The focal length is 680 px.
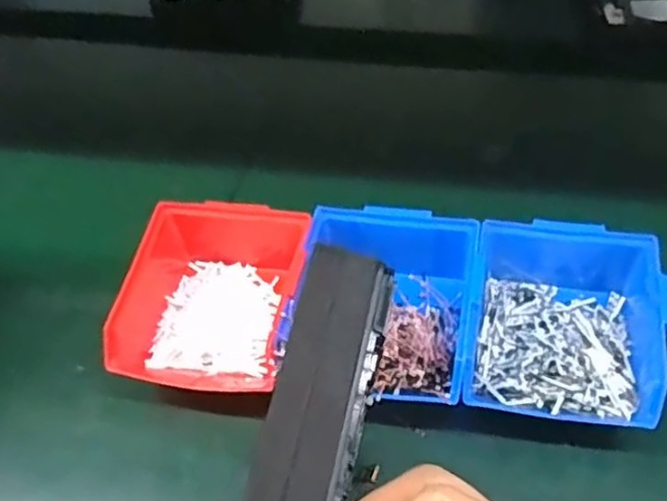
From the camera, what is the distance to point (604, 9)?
0.727 metres

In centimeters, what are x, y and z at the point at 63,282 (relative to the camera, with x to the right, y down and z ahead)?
(-21.8, 2.9, 57.5)

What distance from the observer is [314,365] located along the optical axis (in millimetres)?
199

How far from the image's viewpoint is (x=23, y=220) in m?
0.628

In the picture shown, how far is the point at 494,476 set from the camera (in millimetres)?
426

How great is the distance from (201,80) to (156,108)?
0.086 m

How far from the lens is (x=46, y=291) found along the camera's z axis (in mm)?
565

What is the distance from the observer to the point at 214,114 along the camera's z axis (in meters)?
0.904

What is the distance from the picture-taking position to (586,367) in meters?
0.441

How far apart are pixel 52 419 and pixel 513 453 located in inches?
12.66

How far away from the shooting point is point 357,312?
0.207 metres

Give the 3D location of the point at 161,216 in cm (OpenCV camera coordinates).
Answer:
(-12.5, -2.2, 52.1)

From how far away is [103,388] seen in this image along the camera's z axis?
501 mm

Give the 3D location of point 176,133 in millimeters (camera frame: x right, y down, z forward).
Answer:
(-202, -148, 937)

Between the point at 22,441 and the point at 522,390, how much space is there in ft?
1.127
